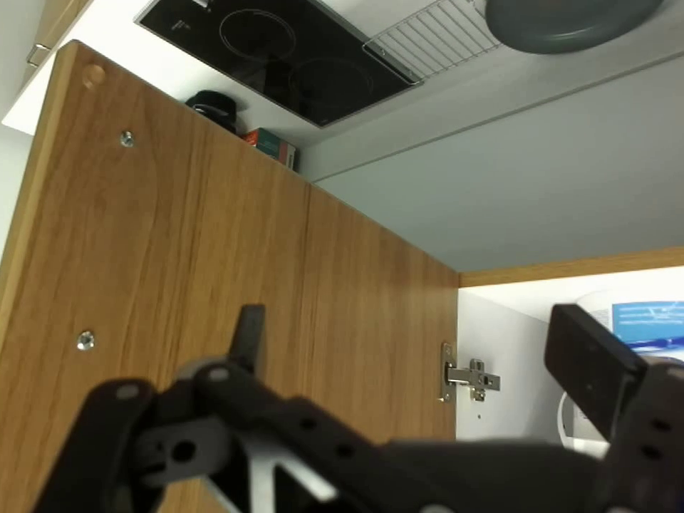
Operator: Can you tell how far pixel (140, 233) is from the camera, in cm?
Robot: 26.4 centimetres or so.
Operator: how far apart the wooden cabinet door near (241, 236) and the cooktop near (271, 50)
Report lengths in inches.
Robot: The distance is about 31.7 inches.
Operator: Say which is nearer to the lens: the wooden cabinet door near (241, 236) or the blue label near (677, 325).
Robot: The wooden cabinet door, it seems.
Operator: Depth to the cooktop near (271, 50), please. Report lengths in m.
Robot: Maybe 1.029 metres.
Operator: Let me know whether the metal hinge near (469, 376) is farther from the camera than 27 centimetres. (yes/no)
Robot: yes
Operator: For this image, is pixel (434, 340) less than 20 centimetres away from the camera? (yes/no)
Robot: no
